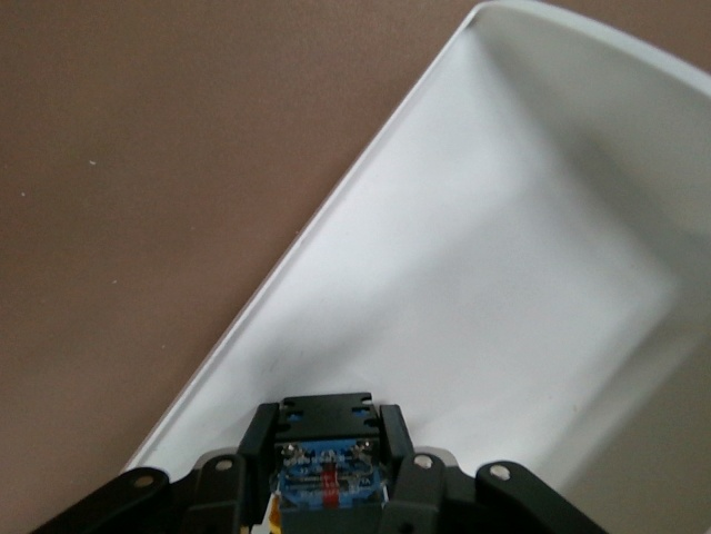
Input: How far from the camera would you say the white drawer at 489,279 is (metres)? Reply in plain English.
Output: It's 0.16m away.
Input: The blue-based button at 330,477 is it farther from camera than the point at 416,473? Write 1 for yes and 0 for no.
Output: 1
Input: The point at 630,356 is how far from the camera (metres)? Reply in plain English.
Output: 0.17m, roughly.
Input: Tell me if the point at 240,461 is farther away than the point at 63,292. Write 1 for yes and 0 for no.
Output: 0
